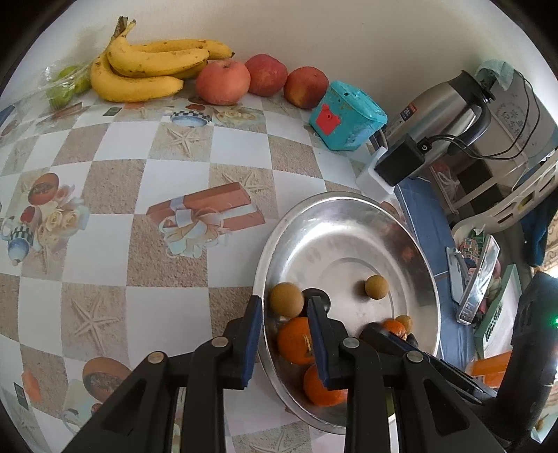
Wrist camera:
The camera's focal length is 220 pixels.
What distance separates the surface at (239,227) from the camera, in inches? Approximately 7.2 inches.
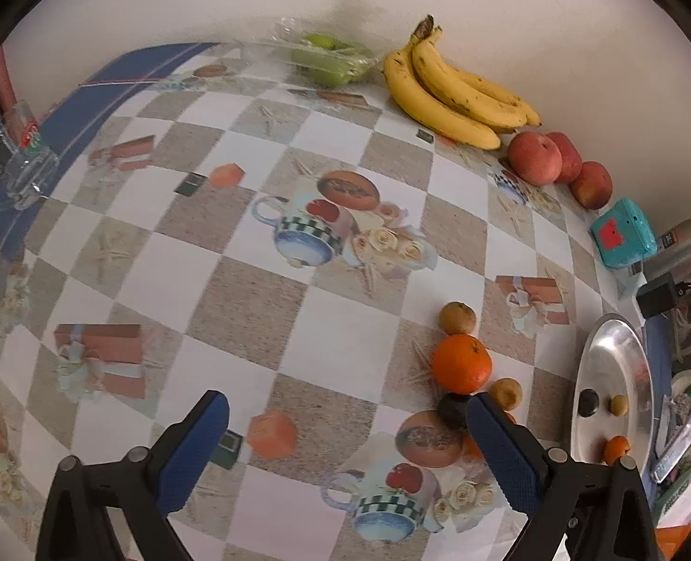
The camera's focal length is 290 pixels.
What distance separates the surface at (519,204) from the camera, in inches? Approximately 11.0 inches.
